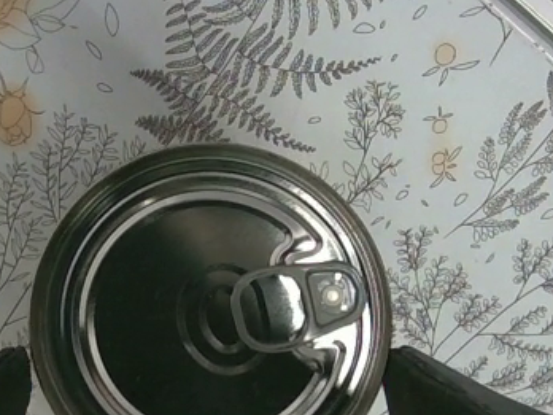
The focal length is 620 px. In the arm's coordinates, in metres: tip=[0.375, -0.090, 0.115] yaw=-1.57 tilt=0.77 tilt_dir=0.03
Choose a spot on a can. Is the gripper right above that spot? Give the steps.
Can: pixel (210, 328)
Spot straight below the gripper: (208, 359)
Offset right in the image ~ 0.001 m
Offset up in the image ~ 0.007 m
Image right, in the arm's axes = (cos(yaw), sin(yaw)) = (cos(-1.57), sin(-1.57)) = (0.001, -1.000)
Image up, in the arm's axes = (-sin(yaw), cos(yaw)) = (1.000, 0.001)
Move = offset right * image right + offset up * image up = 0.001 * (0.001, -1.000) + 0.007 * (1.000, 0.001) = (0.007, -0.001) m
New position = tip + move = (0.375, -0.090) + (0.007, -0.001) = (0.382, -0.091) m
Distance to move = sqrt(0.007**2 + (-0.001)**2) = 0.007 m
Lined up (within 0.02 m)? 0.007 < 0.02, so yes
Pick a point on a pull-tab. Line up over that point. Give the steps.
Pull-tab: pixel (285, 307)
Spot straight below the gripper: (208, 359)
Offset right in the image ~ 0.019 m
Offset up in the image ~ 0.013 m
Image right, in the arm's axes = (cos(yaw), sin(yaw)) = (cos(-1.57), sin(-1.57)) = (0.001, -1.000)
Image up, in the arm's axes = (-sin(yaw), cos(yaw)) = (1.000, 0.001)
Move = offset right * image right + offset up * image up = 0.019 * (0.001, -1.000) + 0.013 * (1.000, 0.001) = (0.013, -0.019) m
New position = tip + move = (0.375, -0.090) + (0.013, -0.019) = (0.388, -0.109) m
Distance to move = sqrt(0.013**2 + (-0.019)**2) = 0.023 m
Lined up to begin with (within 0.02 m)? 0.023 >= 0.02, so no
